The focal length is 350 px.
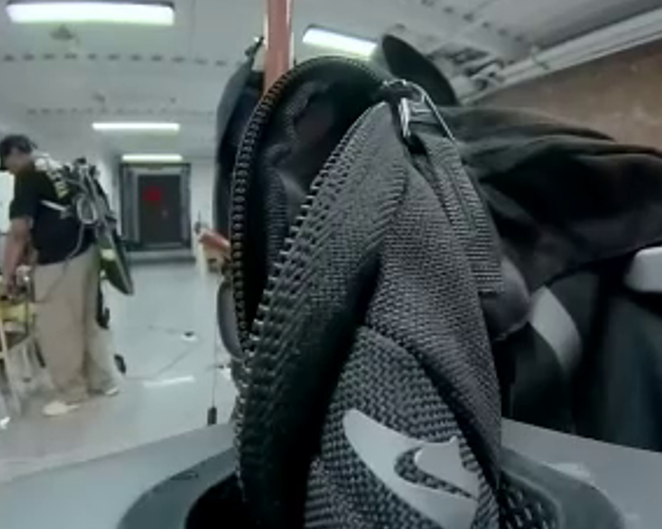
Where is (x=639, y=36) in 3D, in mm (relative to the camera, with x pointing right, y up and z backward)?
(2539, 1850, -1940)

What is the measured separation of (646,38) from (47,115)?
7.673 metres

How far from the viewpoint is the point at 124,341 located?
9.783 feet

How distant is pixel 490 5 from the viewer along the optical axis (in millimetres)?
2442

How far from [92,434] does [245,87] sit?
2.156m

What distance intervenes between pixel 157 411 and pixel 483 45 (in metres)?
4.038

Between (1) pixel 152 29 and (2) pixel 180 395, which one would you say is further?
(1) pixel 152 29

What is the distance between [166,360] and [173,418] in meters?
0.851

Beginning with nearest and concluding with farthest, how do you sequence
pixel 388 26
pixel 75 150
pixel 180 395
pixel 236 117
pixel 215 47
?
pixel 236 117 → pixel 180 395 → pixel 388 26 → pixel 215 47 → pixel 75 150

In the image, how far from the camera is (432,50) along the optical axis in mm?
3289

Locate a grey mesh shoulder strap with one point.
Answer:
(381,413)

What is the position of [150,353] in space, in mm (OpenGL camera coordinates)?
(-1518, -759, -2789)

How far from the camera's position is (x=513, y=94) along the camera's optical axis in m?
3.470

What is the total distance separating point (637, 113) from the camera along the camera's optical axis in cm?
226.4

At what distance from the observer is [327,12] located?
2525 mm

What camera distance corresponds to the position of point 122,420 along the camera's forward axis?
1.873 meters

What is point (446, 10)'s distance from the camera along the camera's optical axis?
2607 mm

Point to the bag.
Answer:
(395, 318)
